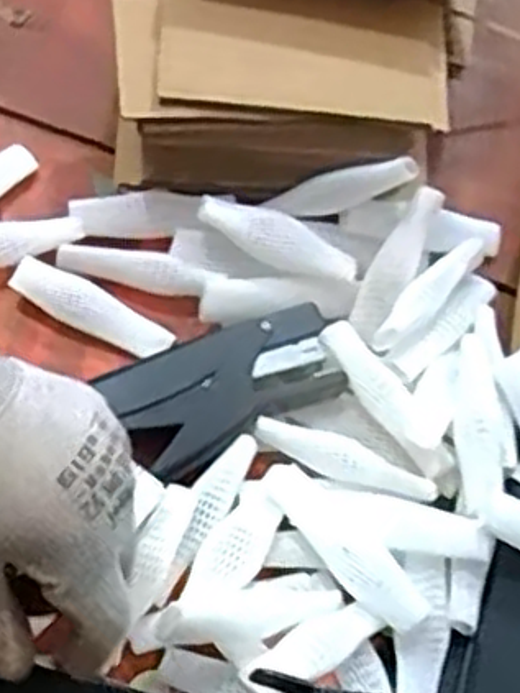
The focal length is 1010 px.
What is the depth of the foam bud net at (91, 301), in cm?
51.9
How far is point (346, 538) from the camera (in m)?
0.447
